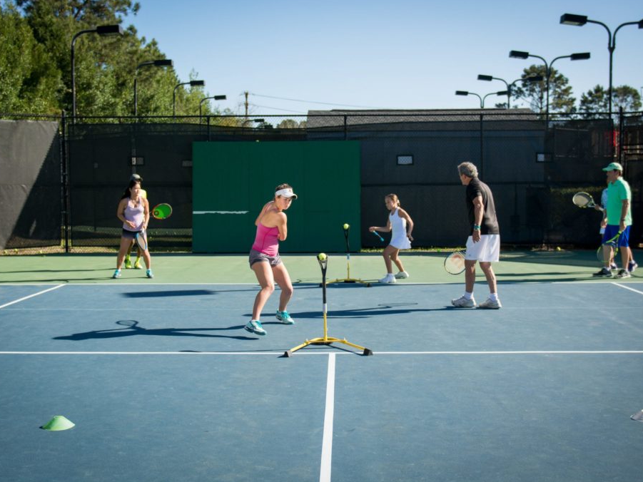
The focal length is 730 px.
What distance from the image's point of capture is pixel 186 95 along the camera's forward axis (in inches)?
2506

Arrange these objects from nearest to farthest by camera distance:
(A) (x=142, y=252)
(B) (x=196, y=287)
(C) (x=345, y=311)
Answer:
(C) (x=345, y=311), (B) (x=196, y=287), (A) (x=142, y=252)

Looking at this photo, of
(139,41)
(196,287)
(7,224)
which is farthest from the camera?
(139,41)

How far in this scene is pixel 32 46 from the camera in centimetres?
3403

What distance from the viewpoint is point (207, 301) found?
10803 mm

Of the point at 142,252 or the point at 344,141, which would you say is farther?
the point at 344,141

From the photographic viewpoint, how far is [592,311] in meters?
9.64

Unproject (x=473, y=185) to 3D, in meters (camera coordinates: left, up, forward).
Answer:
(-2.00, 0.73, 9.63)

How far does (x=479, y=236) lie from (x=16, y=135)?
41.8 ft

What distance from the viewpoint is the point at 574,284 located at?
12.3m

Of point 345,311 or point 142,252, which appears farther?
point 142,252

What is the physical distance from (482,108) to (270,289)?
30.8 metres

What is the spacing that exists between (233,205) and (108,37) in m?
40.4

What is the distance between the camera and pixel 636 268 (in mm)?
14432

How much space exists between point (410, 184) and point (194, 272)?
22.2 ft

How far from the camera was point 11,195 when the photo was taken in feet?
57.7

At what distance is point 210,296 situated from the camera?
1128cm

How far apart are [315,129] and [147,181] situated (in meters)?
4.46

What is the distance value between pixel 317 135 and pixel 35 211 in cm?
732

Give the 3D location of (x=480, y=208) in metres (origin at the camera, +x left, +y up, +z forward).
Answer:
(-2.07, 0.42, 9.49)

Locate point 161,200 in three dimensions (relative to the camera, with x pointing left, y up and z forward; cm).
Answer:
(405, 102, 1851)

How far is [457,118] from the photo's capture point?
112ft

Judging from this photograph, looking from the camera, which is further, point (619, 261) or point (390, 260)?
point (619, 261)
